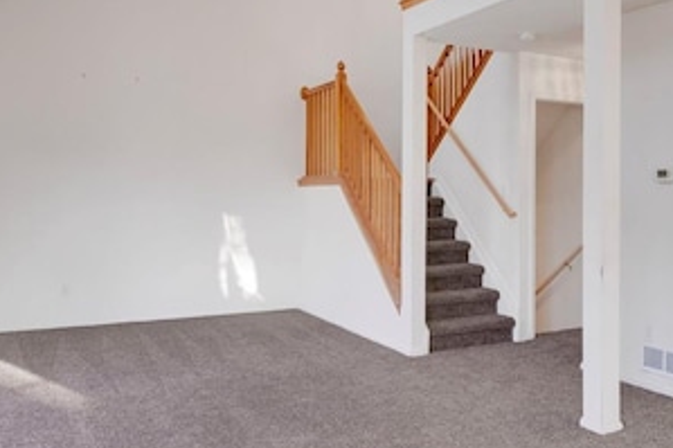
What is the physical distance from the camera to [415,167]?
514 cm

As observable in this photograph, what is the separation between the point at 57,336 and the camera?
6375 millimetres

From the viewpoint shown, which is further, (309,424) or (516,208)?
(516,208)

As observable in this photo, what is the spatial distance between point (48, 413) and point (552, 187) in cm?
439

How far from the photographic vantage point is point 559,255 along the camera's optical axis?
20.2ft

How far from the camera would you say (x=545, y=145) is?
20.3 ft

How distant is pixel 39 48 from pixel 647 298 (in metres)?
5.69

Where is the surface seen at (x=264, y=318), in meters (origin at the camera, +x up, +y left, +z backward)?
(-0.93, 0.67, -7.03)

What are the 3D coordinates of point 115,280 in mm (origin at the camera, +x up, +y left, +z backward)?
(-529, 2039, -6968)

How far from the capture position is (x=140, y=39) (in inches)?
276

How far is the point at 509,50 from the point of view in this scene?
5444mm

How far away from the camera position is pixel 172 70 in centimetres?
712

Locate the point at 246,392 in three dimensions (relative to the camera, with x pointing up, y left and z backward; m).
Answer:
(-1.05, 0.53, -4.46)

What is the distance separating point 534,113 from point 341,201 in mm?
1955

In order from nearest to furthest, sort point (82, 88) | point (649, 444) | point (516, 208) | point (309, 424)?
point (649, 444) → point (309, 424) → point (516, 208) → point (82, 88)

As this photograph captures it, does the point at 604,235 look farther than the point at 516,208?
No

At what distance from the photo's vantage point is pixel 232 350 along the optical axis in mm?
5688

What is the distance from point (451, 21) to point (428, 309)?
2.38 meters

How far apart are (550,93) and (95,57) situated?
14.0 feet

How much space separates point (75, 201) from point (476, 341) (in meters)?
3.93

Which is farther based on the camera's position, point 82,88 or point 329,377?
point 82,88

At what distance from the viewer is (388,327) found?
5.56m

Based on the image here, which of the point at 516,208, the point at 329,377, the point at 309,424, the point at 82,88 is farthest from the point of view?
the point at 82,88
